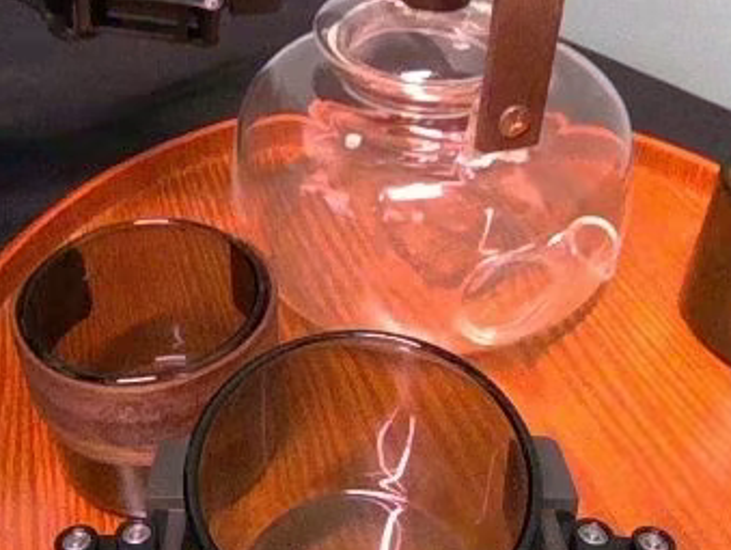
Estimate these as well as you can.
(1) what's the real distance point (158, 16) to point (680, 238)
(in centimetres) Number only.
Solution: 22.0
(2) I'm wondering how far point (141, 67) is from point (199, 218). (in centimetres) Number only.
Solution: 15.4
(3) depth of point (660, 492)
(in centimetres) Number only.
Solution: 25.6
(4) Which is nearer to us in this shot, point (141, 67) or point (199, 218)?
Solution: point (199, 218)
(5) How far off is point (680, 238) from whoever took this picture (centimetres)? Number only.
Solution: 34.7
